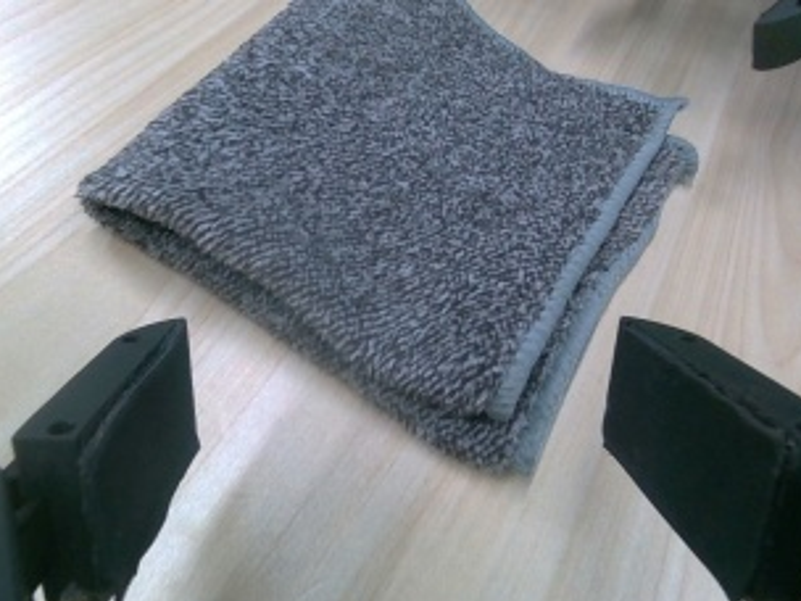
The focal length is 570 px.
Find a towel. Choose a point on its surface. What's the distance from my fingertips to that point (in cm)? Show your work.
Where the fingertips would meet: at (394, 349), depth ≈ 11.2 cm
Towel: at (391, 199), depth ≈ 16.6 cm
Forward = object depth − fingertip depth = 16.6 − 11.2 = 5.4 cm
Right of the fingertips ≈ 0.4 cm
Down from the fingertips ≈ -4.0 cm
Straight-line distance = √(forward² + right² + down²) = √(5.4² + 0.4² + (-4.0)²) = 6.7 cm
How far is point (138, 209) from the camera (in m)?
0.15
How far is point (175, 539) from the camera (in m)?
0.13
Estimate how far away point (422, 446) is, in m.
0.14
